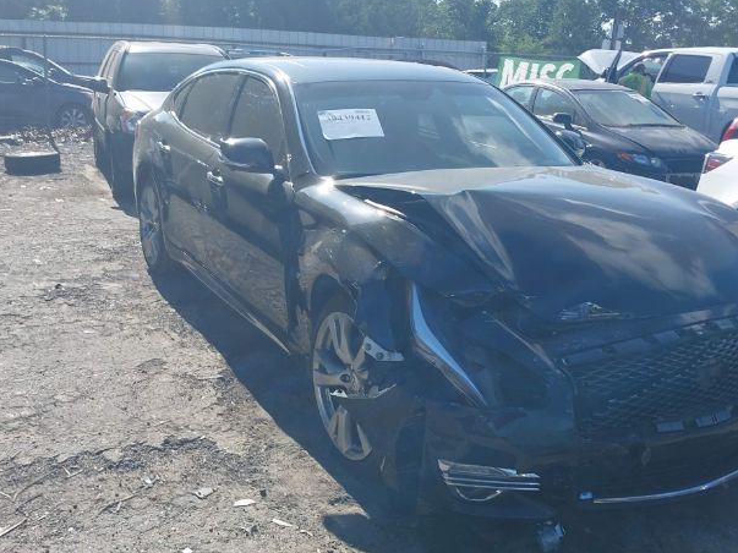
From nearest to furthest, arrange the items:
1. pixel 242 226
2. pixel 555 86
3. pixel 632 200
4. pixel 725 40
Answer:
1. pixel 632 200
2. pixel 242 226
3. pixel 555 86
4. pixel 725 40

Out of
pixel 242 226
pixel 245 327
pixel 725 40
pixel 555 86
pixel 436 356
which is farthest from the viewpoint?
pixel 725 40

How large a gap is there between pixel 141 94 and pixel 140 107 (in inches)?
23.3

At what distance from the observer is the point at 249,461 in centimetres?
398

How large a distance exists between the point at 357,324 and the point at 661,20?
79275 mm

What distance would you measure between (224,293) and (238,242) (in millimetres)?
462

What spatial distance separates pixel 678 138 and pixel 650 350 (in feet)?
26.3

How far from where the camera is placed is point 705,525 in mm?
3573

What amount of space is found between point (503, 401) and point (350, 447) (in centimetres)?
95

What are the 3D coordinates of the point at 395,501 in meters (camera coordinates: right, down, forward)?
(0.10, 0.87, 3.43)

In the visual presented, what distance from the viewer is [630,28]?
71061 mm

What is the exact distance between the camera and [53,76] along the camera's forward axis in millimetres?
17461

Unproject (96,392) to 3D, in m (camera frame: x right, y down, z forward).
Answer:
(-1.46, 0.62, 4.68)

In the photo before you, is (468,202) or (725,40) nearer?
(468,202)

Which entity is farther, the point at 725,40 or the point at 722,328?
the point at 725,40

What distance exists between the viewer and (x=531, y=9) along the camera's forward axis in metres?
54.0

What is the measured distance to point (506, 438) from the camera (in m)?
3.03

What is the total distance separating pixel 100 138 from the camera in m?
10.9

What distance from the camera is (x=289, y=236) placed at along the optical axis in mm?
4348

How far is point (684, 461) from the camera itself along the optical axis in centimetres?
325

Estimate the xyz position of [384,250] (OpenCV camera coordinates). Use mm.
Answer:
(63, -106, 3575)

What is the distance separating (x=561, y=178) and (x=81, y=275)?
4.04m

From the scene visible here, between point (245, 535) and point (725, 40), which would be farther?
point (725, 40)
